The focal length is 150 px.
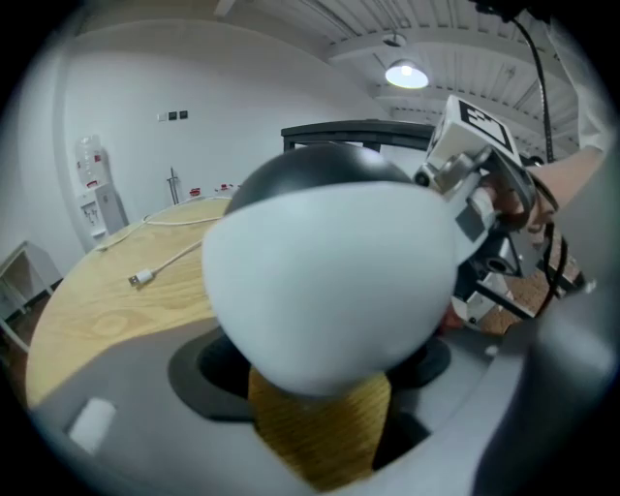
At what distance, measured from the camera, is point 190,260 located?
16.1 cm

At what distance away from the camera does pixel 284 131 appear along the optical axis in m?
0.70
